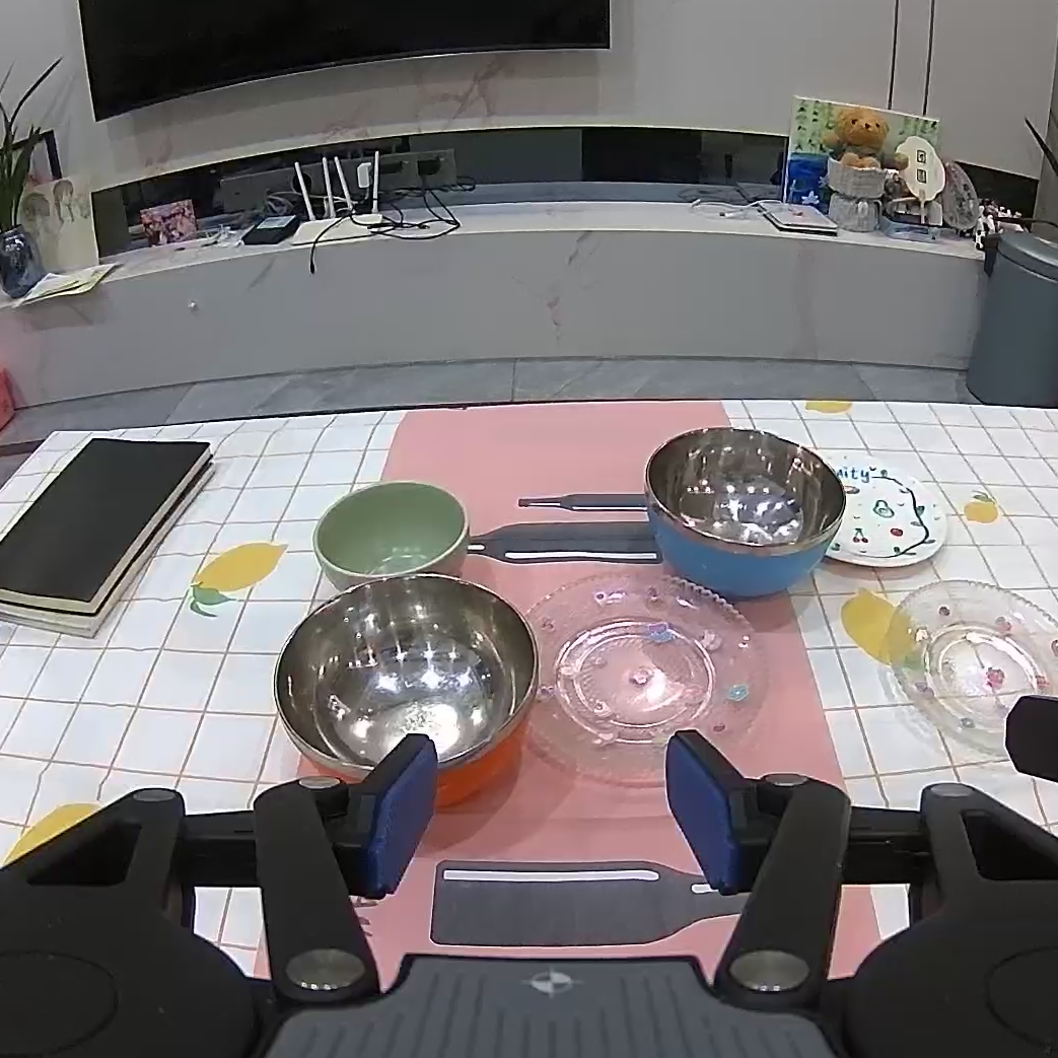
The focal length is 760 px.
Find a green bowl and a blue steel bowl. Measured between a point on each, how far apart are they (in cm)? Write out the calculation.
Green bowl: pixel (392, 537), depth ≈ 49.4 cm
Blue steel bowl: pixel (744, 511), depth ≈ 48.0 cm
Gap across the image ≈ 23.1 cm
Depth gap = 49.4 − 48.0 = 1.4 cm
Distance = √(gap across the image² + depth gap²) = √(23.1² + 1.4²) = 23.1 cm
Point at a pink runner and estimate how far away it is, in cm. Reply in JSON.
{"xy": [566, 460], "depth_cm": 60.4}
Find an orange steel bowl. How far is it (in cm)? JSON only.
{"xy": [403, 678], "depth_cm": 38.6}
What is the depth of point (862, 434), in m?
0.63
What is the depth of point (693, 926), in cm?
31.5
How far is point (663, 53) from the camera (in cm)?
139.1
